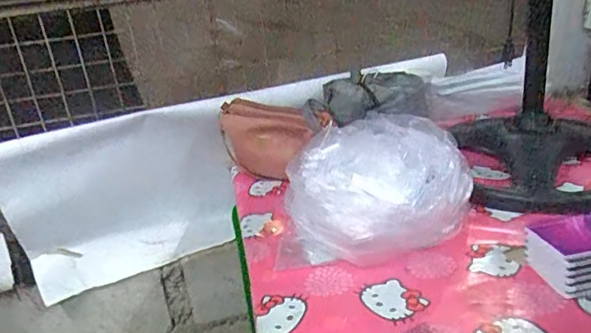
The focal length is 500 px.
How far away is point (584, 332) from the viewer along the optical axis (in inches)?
21.97

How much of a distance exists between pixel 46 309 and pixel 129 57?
1.908 feet

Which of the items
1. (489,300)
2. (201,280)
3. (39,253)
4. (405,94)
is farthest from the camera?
(201,280)

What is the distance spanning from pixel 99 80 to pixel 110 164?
0.579 feet

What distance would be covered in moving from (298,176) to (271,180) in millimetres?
241

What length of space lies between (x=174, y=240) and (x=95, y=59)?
43.6cm

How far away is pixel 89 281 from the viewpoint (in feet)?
3.682

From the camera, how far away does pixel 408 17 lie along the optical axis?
4.458 feet

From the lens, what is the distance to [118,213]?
1.102 m

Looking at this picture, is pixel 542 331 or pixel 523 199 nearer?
pixel 542 331

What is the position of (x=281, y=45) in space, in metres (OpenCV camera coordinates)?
(-0.037, -0.324, 1.335)

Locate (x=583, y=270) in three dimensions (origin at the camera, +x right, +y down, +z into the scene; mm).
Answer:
(356, 128, 614)

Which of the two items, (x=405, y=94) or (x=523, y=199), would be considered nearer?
(x=523, y=199)

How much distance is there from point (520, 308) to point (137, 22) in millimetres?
863

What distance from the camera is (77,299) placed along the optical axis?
1.118 m

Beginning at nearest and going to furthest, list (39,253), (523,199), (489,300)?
(489,300) → (523,199) → (39,253)

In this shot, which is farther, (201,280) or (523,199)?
(201,280)

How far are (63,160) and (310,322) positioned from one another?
65.4cm

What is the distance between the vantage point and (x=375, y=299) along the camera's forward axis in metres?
0.648

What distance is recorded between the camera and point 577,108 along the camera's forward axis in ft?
3.851

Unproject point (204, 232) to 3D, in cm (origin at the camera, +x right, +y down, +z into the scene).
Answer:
(-21.4, 15.4, 116.5)

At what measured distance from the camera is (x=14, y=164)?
0.975 metres

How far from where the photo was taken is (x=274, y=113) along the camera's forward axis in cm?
93.6
